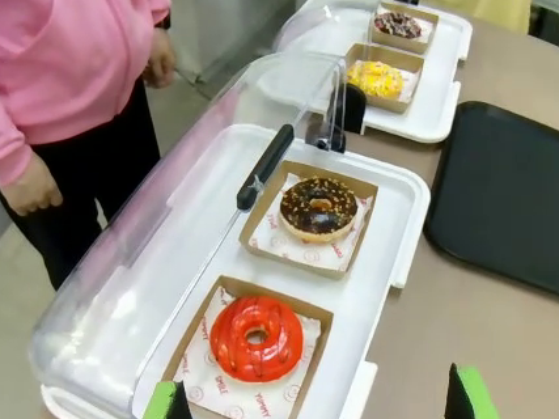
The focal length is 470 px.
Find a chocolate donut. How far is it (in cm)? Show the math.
Location: (317, 212)
Endpoints: (280, 210), (356, 210)
Apparent size = 356 - 280 = 76 px
Physical size: about 9.1 cm
Depth = focal length * physical size / apparent size = 470 * 9.1 / 76 = 56.3 cm
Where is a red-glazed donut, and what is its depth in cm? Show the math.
Location: (265, 360)
Endpoints: (210, 339), (301, 339)
Apparent size = 301 - 210 = 91 px
Physical size: about 9.1 cm
Depth = focal length * physical size / apparent size = 470 * 9.1 / 91 = 47.0 cm
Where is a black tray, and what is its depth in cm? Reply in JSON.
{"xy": [515, 208], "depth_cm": 60.9}
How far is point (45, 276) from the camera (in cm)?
161.7
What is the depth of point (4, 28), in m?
0.482
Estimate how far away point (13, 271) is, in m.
1.630
